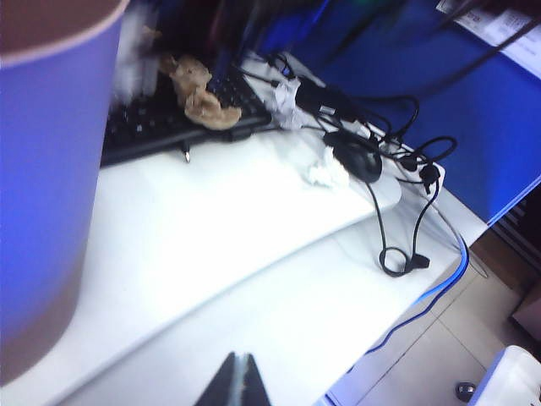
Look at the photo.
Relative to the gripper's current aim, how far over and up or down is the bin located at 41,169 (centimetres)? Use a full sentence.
Relative to where the gripper currently aims, the bin located at 41,169 lies 8.0 centimetres left and 2.0 centimetres up.

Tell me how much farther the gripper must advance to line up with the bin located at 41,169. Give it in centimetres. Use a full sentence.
Measured along the approach axis, the fingertips are short of the bin located at 41,169 by 6.7 centimetres.

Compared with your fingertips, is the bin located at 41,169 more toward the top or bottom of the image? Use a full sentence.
The bin located at 41,169 is nearer the top of the image than the fingertips.

